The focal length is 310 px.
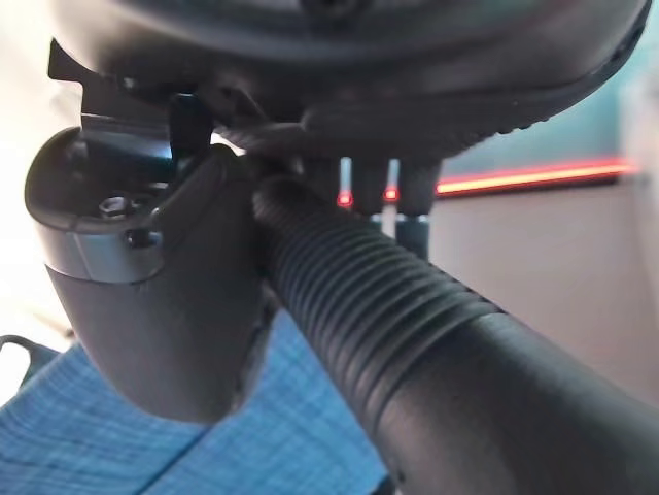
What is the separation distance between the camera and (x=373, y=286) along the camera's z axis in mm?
59

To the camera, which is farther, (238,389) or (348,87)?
(238,389)

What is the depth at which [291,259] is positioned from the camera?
71 mm

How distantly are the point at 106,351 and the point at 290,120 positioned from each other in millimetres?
61

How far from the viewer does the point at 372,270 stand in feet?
0.200

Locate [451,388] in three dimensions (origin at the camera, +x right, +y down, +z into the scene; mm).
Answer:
(18, 19, 45)

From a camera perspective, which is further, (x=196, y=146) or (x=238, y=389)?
(x=238, y=389)

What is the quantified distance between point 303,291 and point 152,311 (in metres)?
0.029

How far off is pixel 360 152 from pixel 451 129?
23 mm

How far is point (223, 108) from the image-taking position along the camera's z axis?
0.059 m

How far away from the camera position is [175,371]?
6.9 cm

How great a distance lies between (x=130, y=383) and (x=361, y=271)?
57mm

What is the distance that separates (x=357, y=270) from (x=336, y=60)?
3.6 cm

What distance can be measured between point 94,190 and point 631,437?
3.43 inches

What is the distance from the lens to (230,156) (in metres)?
0.062

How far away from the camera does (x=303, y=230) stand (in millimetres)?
73

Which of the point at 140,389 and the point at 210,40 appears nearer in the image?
the point at 210,40

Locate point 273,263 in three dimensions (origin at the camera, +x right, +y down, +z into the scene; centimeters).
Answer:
(-1.3, 0.1, 7.5)

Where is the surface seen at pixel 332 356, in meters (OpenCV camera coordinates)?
(0.001, 0.019, 0.059)

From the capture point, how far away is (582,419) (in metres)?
0.039

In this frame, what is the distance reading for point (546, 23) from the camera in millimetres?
43
